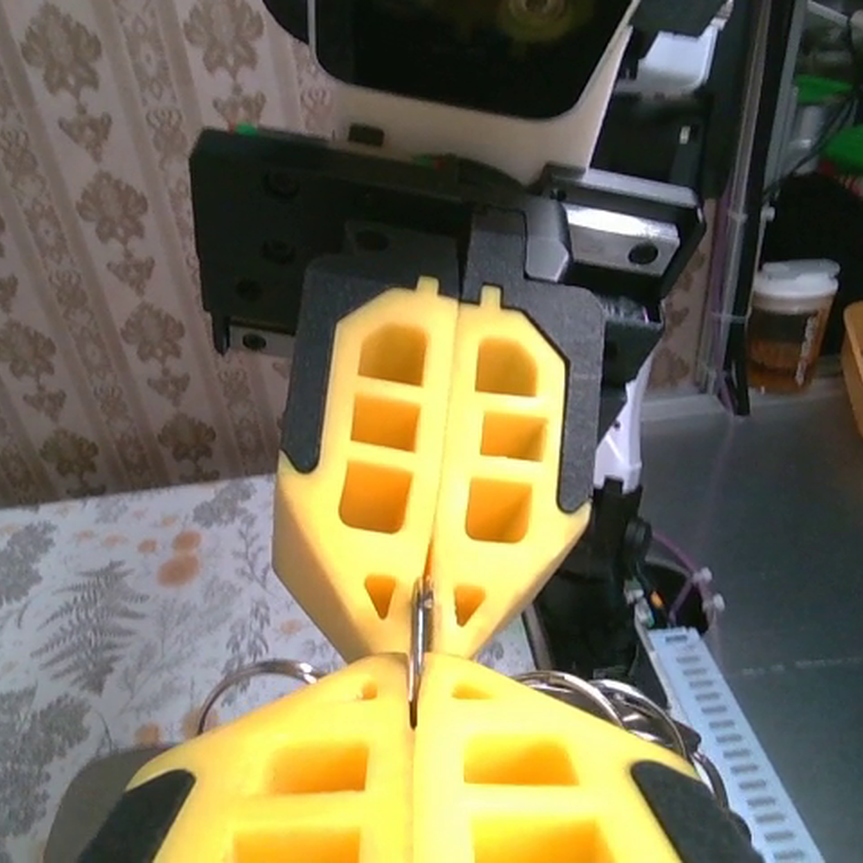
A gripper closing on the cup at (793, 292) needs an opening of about 3.3 inches.
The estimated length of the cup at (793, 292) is 5.7 inches.
